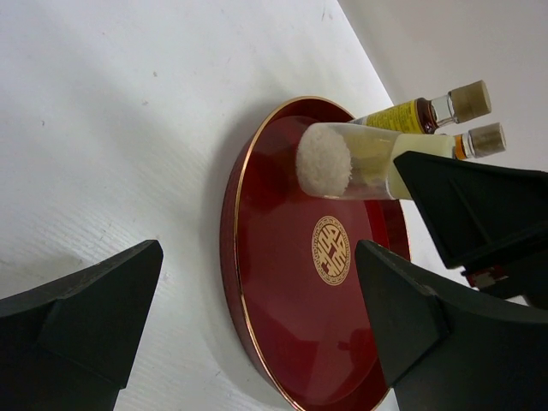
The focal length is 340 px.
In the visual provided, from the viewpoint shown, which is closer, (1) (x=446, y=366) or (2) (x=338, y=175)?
(1) (x=446, y=366)

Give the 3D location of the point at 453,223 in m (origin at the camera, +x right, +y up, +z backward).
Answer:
(0.105, -0.007, -0.187)

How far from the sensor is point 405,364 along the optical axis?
0.316 ft

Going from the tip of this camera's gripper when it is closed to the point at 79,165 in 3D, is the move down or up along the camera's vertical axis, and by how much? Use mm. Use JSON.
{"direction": "up", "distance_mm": 41}

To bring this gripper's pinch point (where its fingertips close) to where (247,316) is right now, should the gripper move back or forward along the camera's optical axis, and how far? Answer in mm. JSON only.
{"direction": "forward", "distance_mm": 65}

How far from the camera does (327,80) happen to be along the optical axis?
40.1cm

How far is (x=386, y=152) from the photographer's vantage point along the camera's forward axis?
22.7 cm

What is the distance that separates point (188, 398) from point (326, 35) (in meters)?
0.42

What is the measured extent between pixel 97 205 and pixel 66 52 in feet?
0.29

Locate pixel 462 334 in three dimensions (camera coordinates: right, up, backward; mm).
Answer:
(39, -25, -66)

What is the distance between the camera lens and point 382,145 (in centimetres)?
22.8

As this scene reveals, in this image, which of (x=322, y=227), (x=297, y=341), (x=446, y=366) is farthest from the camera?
(x=322, y=227)

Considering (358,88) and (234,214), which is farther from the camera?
(358,88)

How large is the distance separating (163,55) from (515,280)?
0.26 metres

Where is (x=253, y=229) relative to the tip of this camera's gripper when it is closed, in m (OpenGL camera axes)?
(-0.007, 0.001, -0.113)

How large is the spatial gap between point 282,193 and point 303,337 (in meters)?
0.12

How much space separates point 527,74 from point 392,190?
412 mm

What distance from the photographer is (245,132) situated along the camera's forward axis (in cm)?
28.0

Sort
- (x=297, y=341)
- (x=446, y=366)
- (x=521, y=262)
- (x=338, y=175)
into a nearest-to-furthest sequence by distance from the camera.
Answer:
(x=446, y=366), (x=521, y=262), (x=338, y=175), (x=297, y=341)

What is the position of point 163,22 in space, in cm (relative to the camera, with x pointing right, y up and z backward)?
(-7.4, 13.5, -23.7)

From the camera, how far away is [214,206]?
244 millimetres

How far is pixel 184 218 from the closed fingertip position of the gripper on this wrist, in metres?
0.09

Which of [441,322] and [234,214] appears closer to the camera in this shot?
[441,322]

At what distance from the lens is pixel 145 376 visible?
18.7cm

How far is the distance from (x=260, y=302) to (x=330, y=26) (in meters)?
0.37

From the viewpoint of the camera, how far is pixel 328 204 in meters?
0.35

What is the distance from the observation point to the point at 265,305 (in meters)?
0.26
